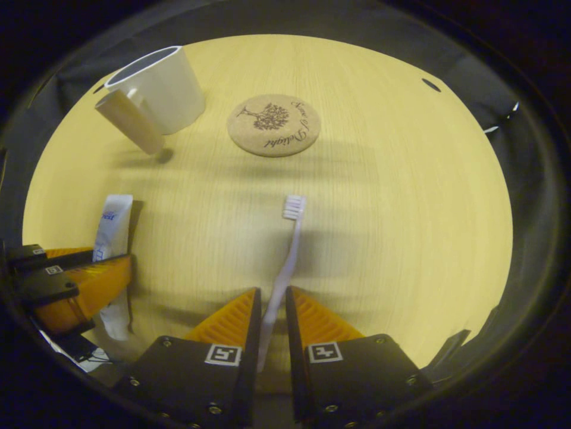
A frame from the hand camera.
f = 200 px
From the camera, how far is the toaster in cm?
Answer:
not found
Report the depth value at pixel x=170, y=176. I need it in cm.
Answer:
13.4
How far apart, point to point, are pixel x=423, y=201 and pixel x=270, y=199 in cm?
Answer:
14.0
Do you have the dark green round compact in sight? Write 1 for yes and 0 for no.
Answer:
0
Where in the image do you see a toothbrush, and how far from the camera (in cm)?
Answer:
x=285, y=275, 12.6 cm
